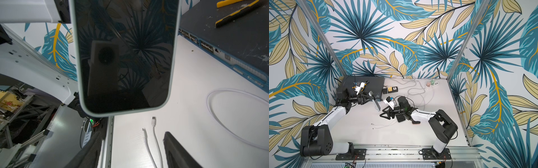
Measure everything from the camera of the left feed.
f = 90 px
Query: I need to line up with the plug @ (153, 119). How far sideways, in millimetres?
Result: 59 mm right
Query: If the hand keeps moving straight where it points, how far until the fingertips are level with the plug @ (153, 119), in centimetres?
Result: Approximately 13.7 cm
